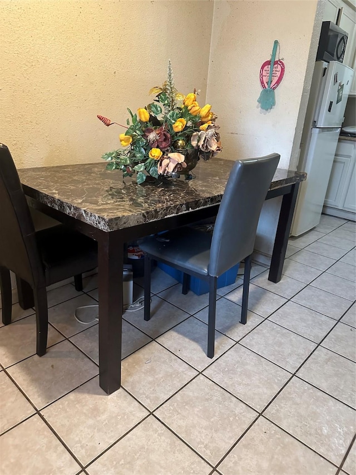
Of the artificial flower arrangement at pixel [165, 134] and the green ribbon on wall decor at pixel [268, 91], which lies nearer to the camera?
the artificial flower arrangement
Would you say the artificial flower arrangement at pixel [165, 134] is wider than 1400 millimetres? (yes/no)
no
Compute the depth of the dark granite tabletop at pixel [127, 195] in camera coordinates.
around 218.8 centimetres
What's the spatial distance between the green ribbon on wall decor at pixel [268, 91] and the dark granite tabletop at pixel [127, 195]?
around 180.9 centimetres
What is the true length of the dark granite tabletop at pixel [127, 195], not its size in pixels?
around 147.0 centimetres
